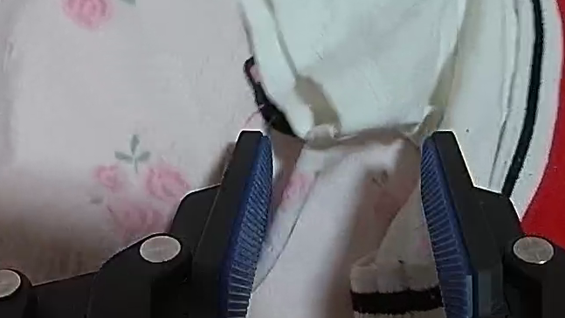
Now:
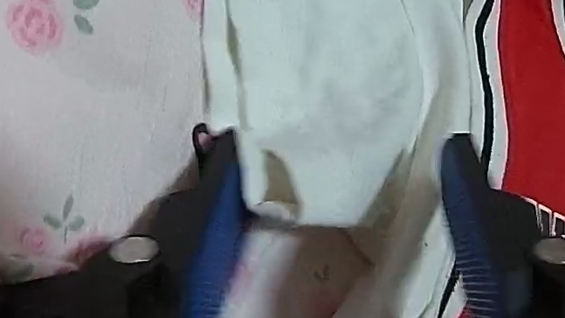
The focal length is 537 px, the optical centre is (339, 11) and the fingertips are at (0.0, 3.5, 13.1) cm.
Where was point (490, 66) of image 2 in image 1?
out of view
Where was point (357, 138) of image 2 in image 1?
[396, 48]
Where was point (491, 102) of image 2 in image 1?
out of view
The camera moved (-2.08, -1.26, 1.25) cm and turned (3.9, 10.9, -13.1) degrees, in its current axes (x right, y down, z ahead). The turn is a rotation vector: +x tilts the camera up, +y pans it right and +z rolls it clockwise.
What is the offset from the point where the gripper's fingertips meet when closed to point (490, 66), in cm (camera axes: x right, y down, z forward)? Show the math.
In image 1: out of view, so can't triangulate
Depth ≈ 20.7 cm
Right of the camera ≈ 6.0 cm
Down from the camera ≈ 2.2 cm
Offset = (right, down, depth) − fingertips = (6.0, 2.2, 20.7) − (0.0, 3.5, 13.1) = (6.0, -1.3, 7.6) cm
Would closing now pinch that exact spot? no
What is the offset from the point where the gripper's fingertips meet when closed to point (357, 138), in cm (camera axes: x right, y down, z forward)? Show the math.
In image 1: (396, 48)
Lens distortion: small
Corrected for the turn = (396, 48) rotated by (-3.9, -10.9, 13.1) degrees = (280, 85)
Shift in x = 280 − 357 = -77 px
Pixels from centre = 280 − 339 = -59 px
Depth = (focal length × move right − pixels from centre × move ahead) ÷ shift = (537 × (-2.08) − (-59) × 1.25) ÷ (-77) = (-1116.96 − (-73.75)) ÷ (-77) = -1043.21 ÷ (-77) = 13.5 cm
Right of the camera = (x − centre x) × depth ÷ focal length = (357 − 339) × 13.5 ÷ 537 = 0.5 cm
Down from the camera = (y − centre y) × depth ÷ focal length = (138 − 11) × 13.5 ÷ 537 = 3.2 cm
Offset = (right, down, depth) − fingertips = (0.5, 3.2, 13.5) − (0.0, 3.5, 13.1) = (0.5, -0.3, 0.4) cm
Would closing now pinch that exact spot? maybe
